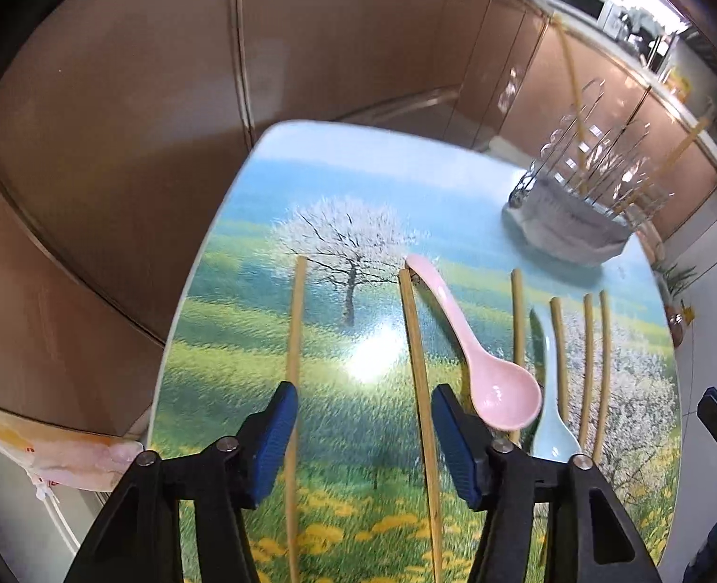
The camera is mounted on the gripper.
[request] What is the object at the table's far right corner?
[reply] It is a metal wire rack or holder with sticks in it.
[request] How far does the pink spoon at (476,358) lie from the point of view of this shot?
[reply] It's roughly 181mm from the lens.
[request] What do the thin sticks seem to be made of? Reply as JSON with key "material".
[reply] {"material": "wood"}
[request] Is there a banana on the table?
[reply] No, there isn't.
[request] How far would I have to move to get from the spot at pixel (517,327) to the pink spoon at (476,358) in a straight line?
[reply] About 55mm.
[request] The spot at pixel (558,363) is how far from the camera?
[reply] I'd estimate 193mm.
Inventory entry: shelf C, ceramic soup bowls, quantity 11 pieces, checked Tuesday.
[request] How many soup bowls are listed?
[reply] 11 pieces
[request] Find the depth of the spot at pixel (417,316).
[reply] Close to 203mm.
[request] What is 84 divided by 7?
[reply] It's 12.
